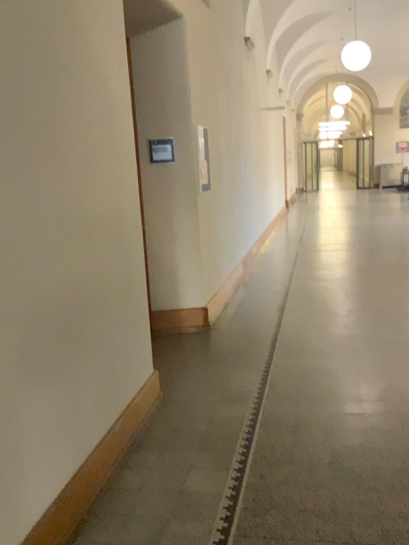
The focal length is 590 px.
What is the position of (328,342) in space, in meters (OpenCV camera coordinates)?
(1.00, 0.57, 4.72)

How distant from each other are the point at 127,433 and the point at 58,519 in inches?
33.9

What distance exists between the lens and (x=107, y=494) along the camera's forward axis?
2747 millimetres

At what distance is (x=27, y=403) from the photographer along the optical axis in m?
2.19

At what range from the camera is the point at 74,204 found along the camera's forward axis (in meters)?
2.63

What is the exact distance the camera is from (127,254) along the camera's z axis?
328 cm

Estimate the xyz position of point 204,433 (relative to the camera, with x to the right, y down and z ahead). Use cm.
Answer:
(0, 91, 331)

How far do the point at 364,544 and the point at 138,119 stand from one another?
379 cm

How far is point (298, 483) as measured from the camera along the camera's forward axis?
9.00ft

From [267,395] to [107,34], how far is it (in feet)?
7.68

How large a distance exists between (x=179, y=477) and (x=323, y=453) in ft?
2.46

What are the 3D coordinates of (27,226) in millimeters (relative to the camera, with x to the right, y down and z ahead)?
(-661, -170, 2212)

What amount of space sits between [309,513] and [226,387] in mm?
1523

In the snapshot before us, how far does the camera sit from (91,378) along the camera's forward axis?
2.81 meters

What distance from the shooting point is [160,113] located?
500 cm

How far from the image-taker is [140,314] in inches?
144

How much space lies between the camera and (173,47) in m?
4.87
